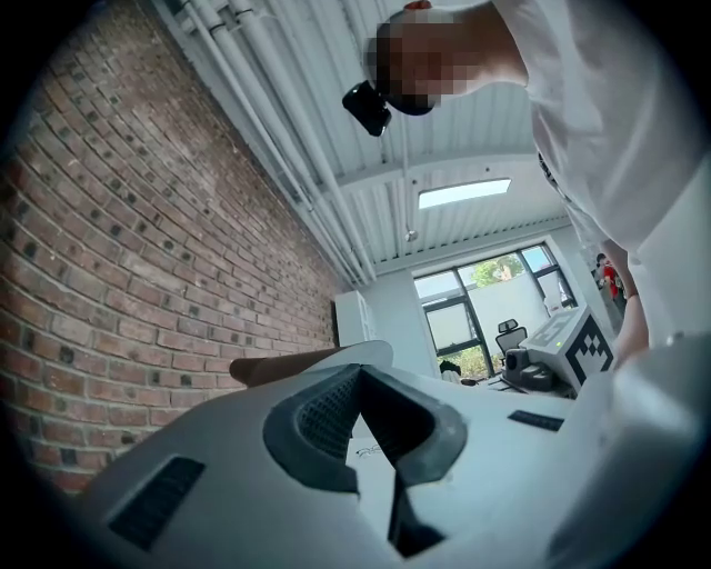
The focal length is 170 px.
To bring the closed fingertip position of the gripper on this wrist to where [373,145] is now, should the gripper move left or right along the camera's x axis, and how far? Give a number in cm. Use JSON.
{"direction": "right", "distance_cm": 14.8}

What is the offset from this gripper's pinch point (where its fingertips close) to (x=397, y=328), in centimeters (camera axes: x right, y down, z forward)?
(65.2, 71.4, 262.2)

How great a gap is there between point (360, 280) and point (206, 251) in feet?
8.448

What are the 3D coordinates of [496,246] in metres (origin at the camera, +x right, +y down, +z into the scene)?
(2.784, -0.740, 2.796)

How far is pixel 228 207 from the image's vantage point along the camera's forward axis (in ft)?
2.246

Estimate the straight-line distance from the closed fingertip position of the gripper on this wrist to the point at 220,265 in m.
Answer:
0.785

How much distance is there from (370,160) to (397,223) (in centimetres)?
108.9

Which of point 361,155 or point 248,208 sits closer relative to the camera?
point 248,208

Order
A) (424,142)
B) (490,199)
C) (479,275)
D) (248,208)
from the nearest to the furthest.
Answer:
(248,208), (424,142), (490,199), (479,275)

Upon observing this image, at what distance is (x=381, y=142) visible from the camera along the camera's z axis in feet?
4.444

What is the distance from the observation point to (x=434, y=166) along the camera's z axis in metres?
1.385

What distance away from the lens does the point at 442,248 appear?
3.018 metres

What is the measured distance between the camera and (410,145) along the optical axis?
1387mm

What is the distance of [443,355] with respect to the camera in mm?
2609

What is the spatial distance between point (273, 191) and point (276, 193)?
0.115 feet

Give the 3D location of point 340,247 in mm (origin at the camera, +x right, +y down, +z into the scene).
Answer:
(-221, -453, 2104)

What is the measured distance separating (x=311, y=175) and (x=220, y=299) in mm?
1511

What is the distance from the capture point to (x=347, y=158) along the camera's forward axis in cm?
146.5

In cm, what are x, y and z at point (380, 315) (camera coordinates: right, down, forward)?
(39.7, 56.7, 290.2)

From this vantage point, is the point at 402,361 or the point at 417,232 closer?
the point at 417,232

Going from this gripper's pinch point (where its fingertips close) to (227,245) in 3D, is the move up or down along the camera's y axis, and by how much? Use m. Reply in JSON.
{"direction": "up", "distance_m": 0.229}

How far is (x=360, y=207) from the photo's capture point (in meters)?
2.070

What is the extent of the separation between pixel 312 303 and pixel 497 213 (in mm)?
3300

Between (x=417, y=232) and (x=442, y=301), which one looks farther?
(x=442, y=301)

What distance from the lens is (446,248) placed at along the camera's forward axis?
300.0 cm

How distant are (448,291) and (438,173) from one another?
7.012ft

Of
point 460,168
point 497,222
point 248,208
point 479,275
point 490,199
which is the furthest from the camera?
point 479,275
